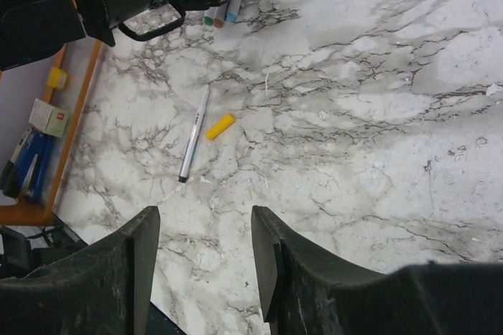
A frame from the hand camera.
<question>Identify whether the uncapped pen at (194, 136) is left or right of the gripper in the image.</question>
<answer>The lateral correction needed for the uncapped pen at (194, 136) is to the left.</answer>
<question>Compute the distance along the gripper's forward axis from the finger tips to the yellow-orange cap at (220, 127). Measure in inches. Round it.</question>
<answer>The along-axis distance from the fingertips to the yellow-orange cap at (220, 127) works out to 8 inches.</answer>
<question>How far forward of the tool tip is the uncapped pen at (194, 136), along the tool axis (inches)? Round it.</question>
<answer>Moving straight along its axis, the tool tip reaches the level of the uncapped pen at (194, 136) after 8 inches.</answer>
